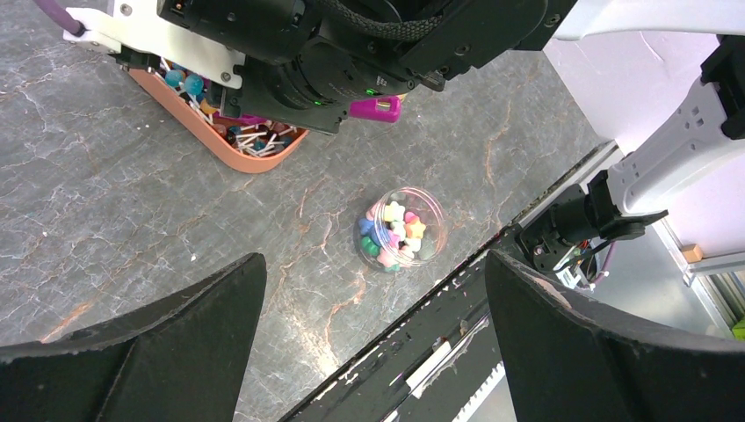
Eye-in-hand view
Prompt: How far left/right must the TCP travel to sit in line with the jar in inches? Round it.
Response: 1 inch right

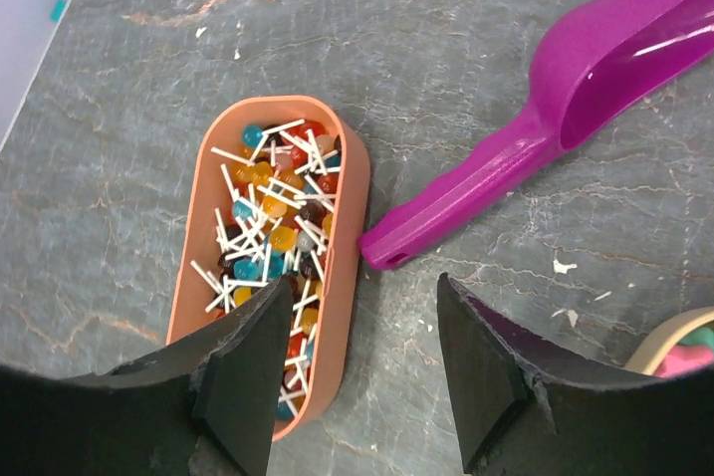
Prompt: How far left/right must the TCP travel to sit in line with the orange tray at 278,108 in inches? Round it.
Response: 2 inches left

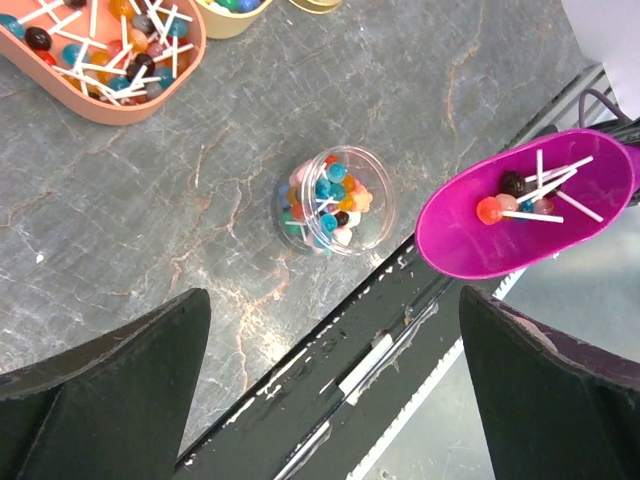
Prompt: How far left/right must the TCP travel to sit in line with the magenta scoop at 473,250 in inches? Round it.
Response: 3 inches right

